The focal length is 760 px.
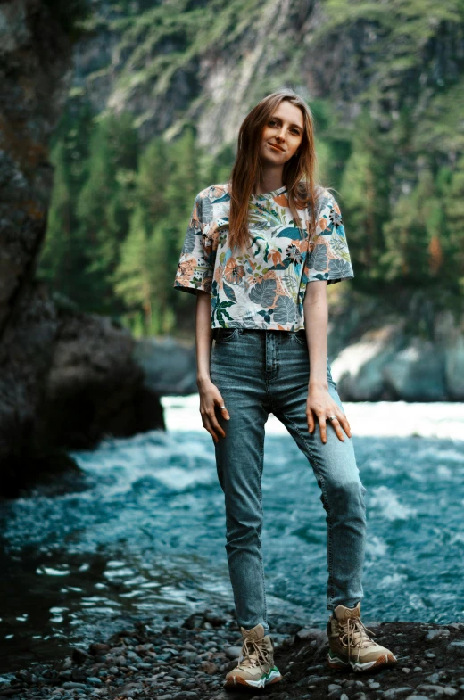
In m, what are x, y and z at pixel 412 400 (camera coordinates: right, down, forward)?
(7.47, 2.10, 31.28)

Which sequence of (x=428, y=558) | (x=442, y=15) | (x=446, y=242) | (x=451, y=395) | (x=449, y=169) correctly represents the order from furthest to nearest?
(x=442, y=15)
(x=449, y=169)
(x=446, y=242)
(x=451, y=395)
(x=428, y=558)

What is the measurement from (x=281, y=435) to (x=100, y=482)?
6.81 meters

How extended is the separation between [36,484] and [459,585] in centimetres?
592

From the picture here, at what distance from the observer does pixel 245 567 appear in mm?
3025

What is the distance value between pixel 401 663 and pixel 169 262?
4248 centimetres

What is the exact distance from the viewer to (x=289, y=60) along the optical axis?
74.6 m

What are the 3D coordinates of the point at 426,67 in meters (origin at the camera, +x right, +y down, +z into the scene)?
(16.98, -24.63, 65.88)

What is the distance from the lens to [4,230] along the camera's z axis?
893cm

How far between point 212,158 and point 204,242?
218ft

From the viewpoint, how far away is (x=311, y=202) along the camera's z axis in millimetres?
3146

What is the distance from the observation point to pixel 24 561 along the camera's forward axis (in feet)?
20.2

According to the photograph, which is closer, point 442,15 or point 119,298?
point 119,298

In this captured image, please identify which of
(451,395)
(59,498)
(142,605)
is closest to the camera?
(142,605)

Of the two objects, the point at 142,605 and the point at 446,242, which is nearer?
the point at 142,605

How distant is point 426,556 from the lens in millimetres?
6176

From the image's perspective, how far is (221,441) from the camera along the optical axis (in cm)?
305

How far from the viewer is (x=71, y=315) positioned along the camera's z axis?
14125 millimetres

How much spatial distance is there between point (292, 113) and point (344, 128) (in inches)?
2554

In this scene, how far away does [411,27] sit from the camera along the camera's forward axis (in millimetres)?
67125

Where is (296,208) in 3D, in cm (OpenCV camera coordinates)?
(27, -59, 314)

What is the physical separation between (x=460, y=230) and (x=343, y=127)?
82.6ft
